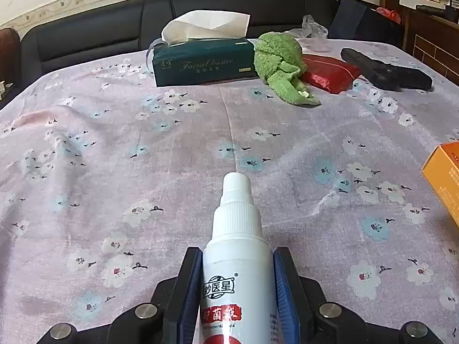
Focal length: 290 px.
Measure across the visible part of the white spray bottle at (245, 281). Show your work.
True size ≈ 2.7 cm
Opposite edges: (203, 281), (274, 281)
Size in the image = 274 − 203 = 71 px
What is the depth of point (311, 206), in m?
0.206
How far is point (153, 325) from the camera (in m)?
0.073
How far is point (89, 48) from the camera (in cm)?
124.7
